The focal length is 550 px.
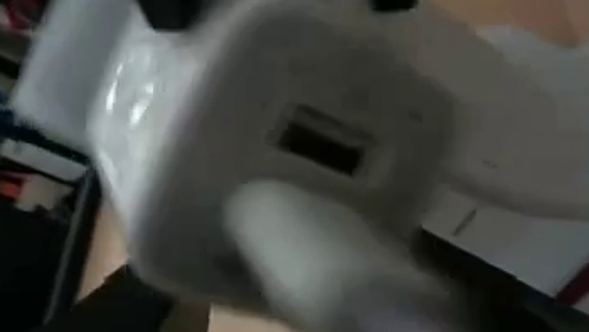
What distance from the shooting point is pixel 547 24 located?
201 mm

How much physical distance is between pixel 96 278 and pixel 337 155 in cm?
47.1

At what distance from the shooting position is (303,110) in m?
0.07

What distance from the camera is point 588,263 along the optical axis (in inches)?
6.29

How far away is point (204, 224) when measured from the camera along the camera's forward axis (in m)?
0.07

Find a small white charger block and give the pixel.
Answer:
(268, 154)

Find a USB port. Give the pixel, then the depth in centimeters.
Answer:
(327, 144), 7.5 centimeters

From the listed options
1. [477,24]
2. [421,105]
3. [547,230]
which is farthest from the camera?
[477,24]

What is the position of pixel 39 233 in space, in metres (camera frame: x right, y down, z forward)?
(-1.504, 0.398, 3.088)

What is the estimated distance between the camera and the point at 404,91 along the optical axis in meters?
0.07

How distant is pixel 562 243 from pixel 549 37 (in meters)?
0.08

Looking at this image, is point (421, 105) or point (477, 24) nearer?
point (421, 105)

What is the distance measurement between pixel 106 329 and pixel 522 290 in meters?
0.05

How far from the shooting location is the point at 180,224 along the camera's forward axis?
70 millimetres

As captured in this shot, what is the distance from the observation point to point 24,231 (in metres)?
3.01

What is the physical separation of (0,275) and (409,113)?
3.24 metres

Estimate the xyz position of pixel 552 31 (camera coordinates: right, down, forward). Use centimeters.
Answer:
(9.0, -4.7, 19.8)

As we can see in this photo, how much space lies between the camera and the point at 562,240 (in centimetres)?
16.5

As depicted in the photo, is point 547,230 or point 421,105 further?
point 547,230
